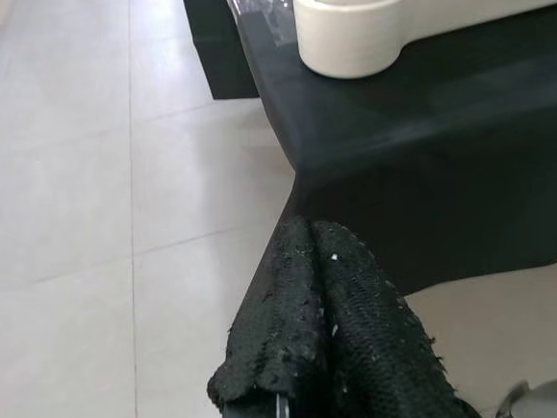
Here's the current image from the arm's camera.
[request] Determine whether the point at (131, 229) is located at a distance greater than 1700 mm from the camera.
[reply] Nope
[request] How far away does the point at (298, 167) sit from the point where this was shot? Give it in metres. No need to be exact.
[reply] About 0.22 m
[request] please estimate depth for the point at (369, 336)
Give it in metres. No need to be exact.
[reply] About 0.06 m
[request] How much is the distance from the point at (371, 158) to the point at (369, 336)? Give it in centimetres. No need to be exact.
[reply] About 17 cm
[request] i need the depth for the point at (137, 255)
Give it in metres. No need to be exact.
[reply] About 1.03 m
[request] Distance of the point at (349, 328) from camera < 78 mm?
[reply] Yep
